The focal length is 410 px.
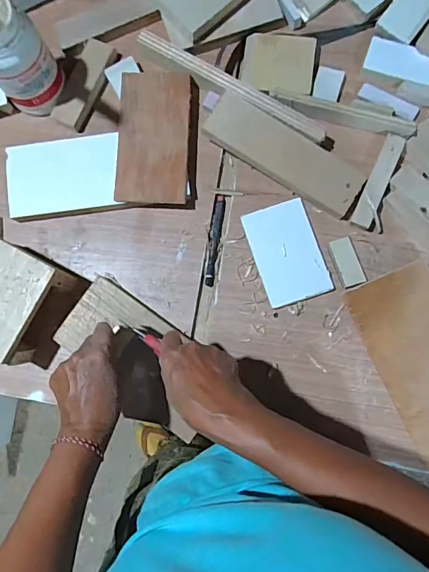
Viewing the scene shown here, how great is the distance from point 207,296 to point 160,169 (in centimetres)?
16.9

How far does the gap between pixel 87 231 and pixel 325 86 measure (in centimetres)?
36.7

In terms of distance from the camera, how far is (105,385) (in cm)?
39.1

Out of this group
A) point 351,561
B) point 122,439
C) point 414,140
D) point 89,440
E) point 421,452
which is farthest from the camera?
point 122,439

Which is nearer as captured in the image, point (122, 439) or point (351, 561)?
point (351, 561)

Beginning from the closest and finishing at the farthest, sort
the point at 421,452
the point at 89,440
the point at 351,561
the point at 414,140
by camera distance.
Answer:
the point at 351,561
the point at 89,440
the point at 421,452
the point at 414,140

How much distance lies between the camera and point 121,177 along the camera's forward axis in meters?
0.515

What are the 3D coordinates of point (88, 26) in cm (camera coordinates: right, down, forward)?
(-17.1, -35.2, 55.7)

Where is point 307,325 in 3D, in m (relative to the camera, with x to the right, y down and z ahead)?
(0.114, 0.048, 0.501)

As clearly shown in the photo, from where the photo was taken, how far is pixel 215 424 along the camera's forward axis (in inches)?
13.34

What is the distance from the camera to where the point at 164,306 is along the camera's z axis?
0.512 m

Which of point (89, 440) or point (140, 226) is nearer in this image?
point (89, 440)

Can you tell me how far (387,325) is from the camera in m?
0.485

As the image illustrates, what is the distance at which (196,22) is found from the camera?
0.535 metres

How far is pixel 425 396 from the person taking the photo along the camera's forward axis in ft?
1.544

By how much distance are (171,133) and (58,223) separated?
0.619 ft

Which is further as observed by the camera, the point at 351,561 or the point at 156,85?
the point at 156,85

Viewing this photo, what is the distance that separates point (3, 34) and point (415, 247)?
52.7 cm

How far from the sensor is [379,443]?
0.475 meters

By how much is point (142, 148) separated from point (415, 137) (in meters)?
0.348

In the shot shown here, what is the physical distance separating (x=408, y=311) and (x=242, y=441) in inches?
10.90

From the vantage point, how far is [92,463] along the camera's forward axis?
0.356 meters

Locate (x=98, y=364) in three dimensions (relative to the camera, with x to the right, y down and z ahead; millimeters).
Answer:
(-111, 75, 393)
